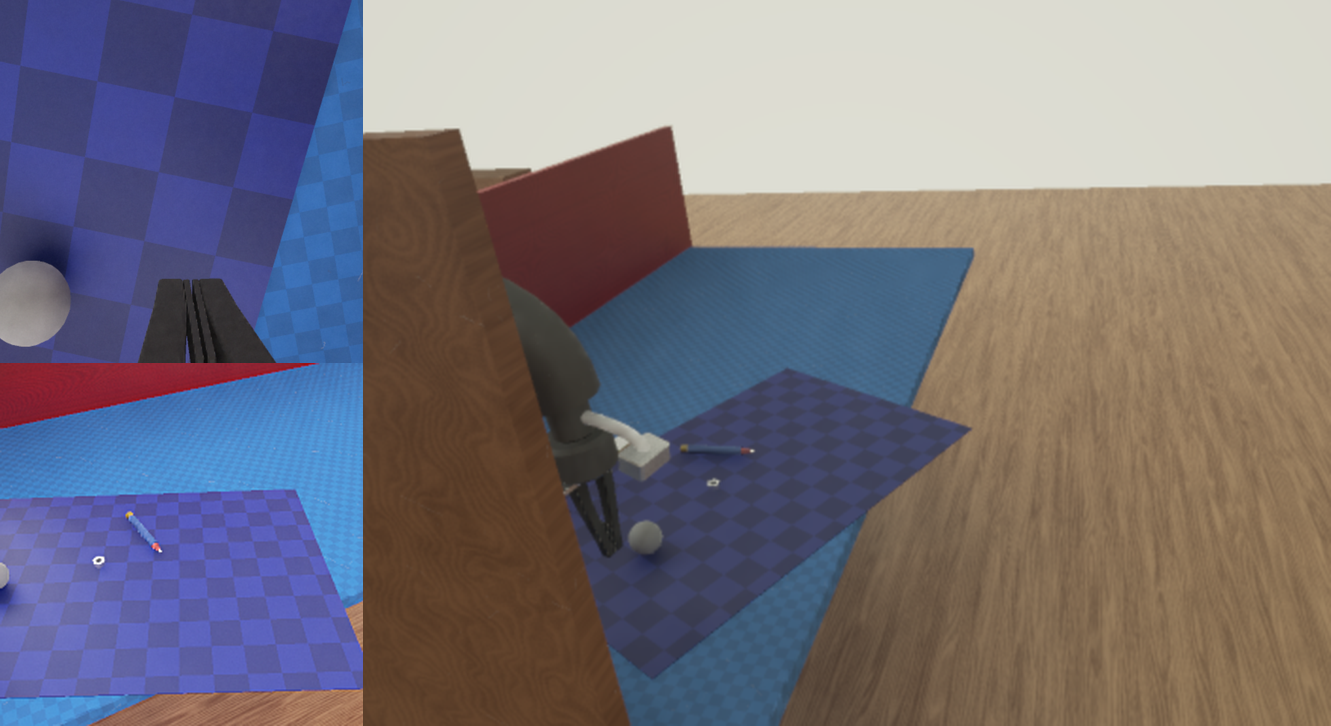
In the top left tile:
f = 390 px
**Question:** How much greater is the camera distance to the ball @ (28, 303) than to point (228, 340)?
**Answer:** Roughly 0.072 m.

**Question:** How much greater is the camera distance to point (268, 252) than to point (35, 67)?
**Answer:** Roughly 0.030 m.

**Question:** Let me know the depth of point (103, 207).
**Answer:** Roughly 0.213 m.

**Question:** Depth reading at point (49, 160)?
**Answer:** Roughly 0.205 m.

